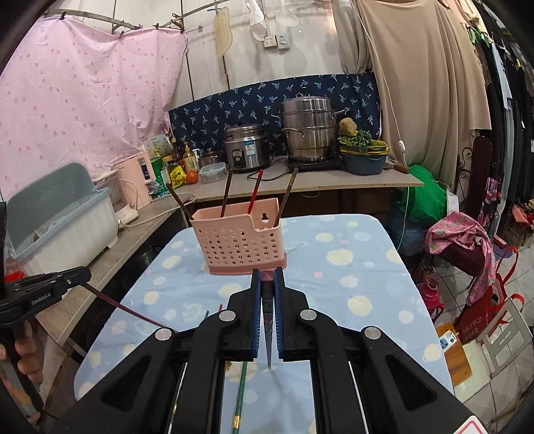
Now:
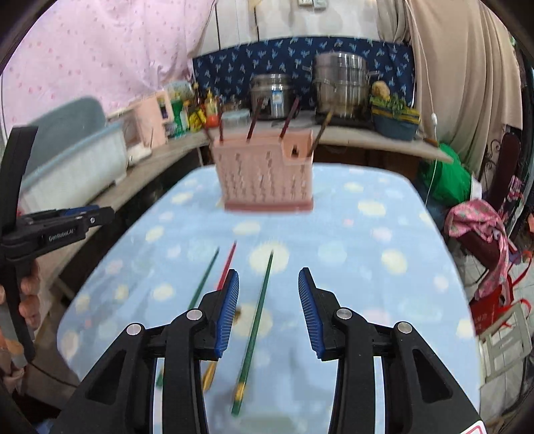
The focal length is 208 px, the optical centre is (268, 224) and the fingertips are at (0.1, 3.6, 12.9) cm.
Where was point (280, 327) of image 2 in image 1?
[263, 370]
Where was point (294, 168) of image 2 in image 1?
[264, 234]
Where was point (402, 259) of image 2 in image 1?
[368, 302]
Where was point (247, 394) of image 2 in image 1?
[243, 422]
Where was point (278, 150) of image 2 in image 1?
[249, 220]
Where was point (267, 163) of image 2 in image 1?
[240, 232]
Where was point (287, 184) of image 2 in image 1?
[260, 248]
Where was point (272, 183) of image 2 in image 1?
[247, 248]
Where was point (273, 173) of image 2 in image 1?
[246, 240]
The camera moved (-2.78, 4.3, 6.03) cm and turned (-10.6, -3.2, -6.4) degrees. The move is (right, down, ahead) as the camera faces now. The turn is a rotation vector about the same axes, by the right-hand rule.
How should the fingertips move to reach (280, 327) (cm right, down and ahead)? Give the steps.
In image 1: (263, 370)
Lens distortion: too large to triangulate
Estimated depth ≈ 22.8 cm
Right of the camera ≈ 1.5 cm
Down from the camera ≈ 12.4 cm
From the fingertips = (right, down, depth) - fingertips = (1.5, 12.4, 22.8) - (0.1, 3.6, 12.9) = (1.4, 8.8, 9.9) cm
Between the fingers? no
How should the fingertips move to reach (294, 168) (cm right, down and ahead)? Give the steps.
In image 1: (264, 234)
Lens distortion: too large to triangulate
Estimated depth ≈ 35.0 cm
Right of the camera ≈ 4.6 cm
Down from the camera ≈ -9.8 cm
From the fingertips = (right, down, depth) - fingertips = (4.6, -9.8, 35.0) - (0.1, 3.6, 12.9) = (4.5, -13.4, 22.1) cm
Between the fingers? no
